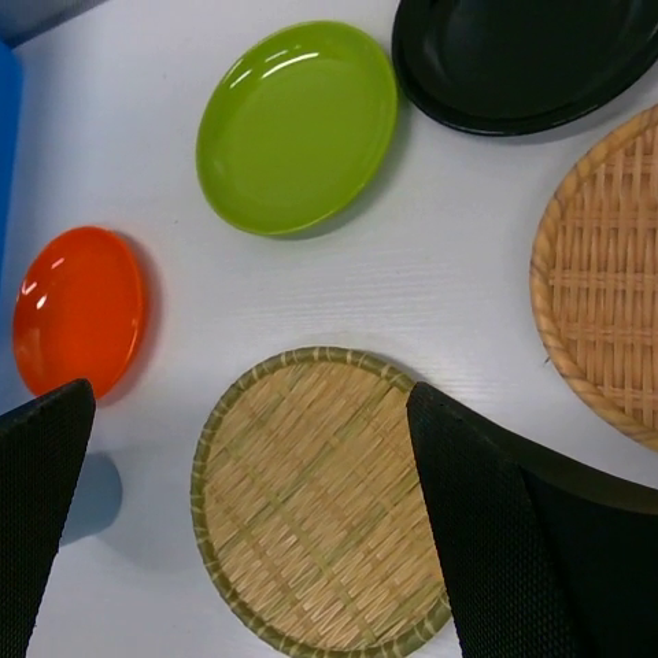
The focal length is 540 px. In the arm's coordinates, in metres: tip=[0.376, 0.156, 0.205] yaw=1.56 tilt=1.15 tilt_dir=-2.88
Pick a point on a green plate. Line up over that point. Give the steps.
Green plate: pixel (299, 119)
Where the gripper would land: (428, 417)
Offset right in the image ~ -0.073 m
Offset up in the image ~ 0.202 m
Image right, in the arm's axes = (cos(yaw), sin(yaw)) = (cos(1.56), sin(1.56)) = (0.011, 1.000)
Image up, in the arm's axes = (-sin(yaw), cos(yaw)) = (-1.000, 0.011)
Move = offset right * image right + offset up * image up = -0.073 * (0.011, 1.000) + 0.202 * (-1.000, 0.011) = (-0.203, -0.071) m
Target = tip + move = (0.376, 0.156) + (-0.203, -0.071) = (0.173, 0.085) m
Distance to move = sqrt((-0.203)**2 + (-0.071)**2) = 0.215 m
Lined up to begin with (within 0.02 m)? 0.215 >= 0.02, so no
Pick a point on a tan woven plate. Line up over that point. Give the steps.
Tan woven plate: pixel (310, 520)
Where the gripper would land: (428, 417)
Offset right in the image ~ -0.070 m
Offset up in the image ~ -0.060 m
Image right, in the arm's axes = (cos(yaw), sin(yaw)) = (cos(1.56), sin(1.56)) = (0.011, 1.000)
Image up, in the arm's axes = (-sin(yaw), cos(yaw)) = (-1.000, 0.011)
Move = offset right * image right + offset up * image up = -0.070 * (0.011, 1.000) + (-0.060) * (-1.000, 0.011) = (0.059, -0.071) m
Target = tip + move = (0.376, 0.156) + (0.059, -0.071) = (0.435, 0.085) m
Distance to move = sqrt(0.059**2 + (-0.071)**2) = 0.092 m
Lined up to begin with (within 0.02 m)? 0.092 >= 0.02, so no
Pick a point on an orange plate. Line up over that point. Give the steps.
Orange plate: pixel (80, 314)
Where the gripper would land: (428, 417)
Offset right in the image ~ -0.279 m
Offset up in the image ~ 0.087 m
Image right, in the arm's axes = (cos(yaw), sin(yaw)) = (cos(1.56), sin(1.56)) = (0.011, 1.000)
Image up, in the arm's axes = (-sin(yaw), cos(yaw)) = (-1.000, 0.011)
Move = offset right * image right + offset up * image up = -0.279 * (0.011, 1.000) + 0.087 * (-1.000, 0.011) = (-0.090, -0.278) m
Target = tip + move = (0.376, 0.156) + (-0.090, -0.278) = (0.286, -0.122) m
Distance to move = sqrt((-0.090)**2 + (-0.278)**2) = 0.292 m
Lined up to begin with (within 0.02 m)? 0.292 >= 0.02, so no
